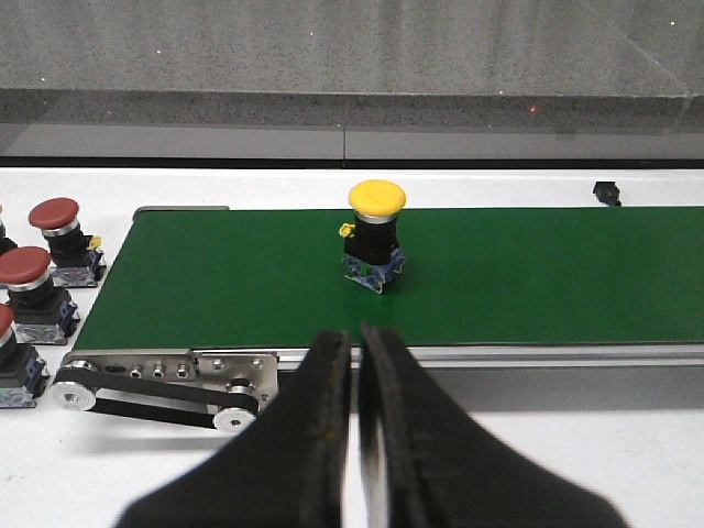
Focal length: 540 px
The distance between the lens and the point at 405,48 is 27.3 inches.
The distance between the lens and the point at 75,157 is 25.0 inches.
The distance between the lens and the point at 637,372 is 16.4 inches.
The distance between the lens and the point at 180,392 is 13.0 inches.
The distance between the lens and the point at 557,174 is 25.2 inches.
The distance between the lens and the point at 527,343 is 13.7 inches.
